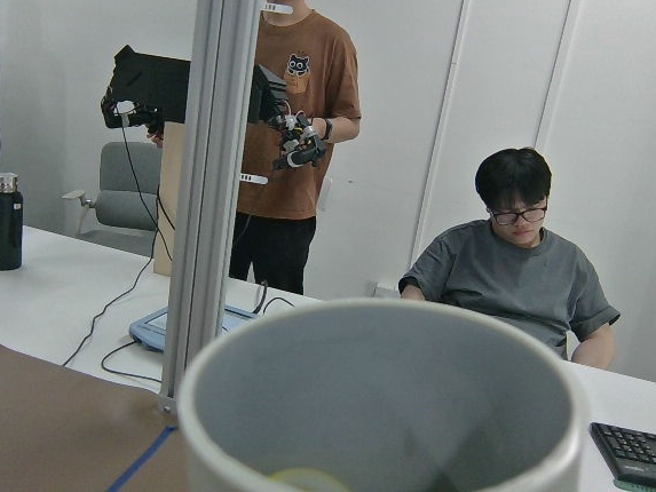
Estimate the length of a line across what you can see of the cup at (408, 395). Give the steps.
Physical size ≈ 8.3 cm
Opposite edges: (180, 395), (584, 395)
Size in the image = 584 - 180 = 404 px
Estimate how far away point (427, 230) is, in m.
2.491
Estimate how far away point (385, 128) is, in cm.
244.7
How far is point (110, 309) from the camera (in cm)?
115.0
